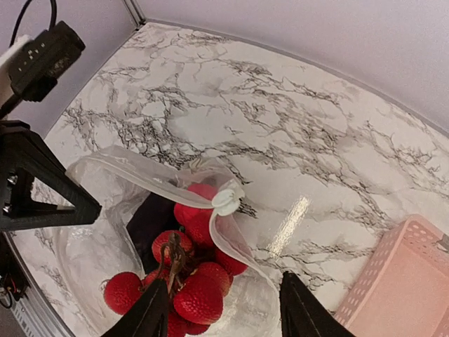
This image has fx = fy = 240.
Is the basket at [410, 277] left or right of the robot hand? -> Right!
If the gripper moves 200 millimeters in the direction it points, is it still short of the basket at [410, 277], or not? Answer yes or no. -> No.
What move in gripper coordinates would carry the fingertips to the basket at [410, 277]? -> Right: 293 millimeters, then down: 180 millimeters, then forward: 99 millimeters.
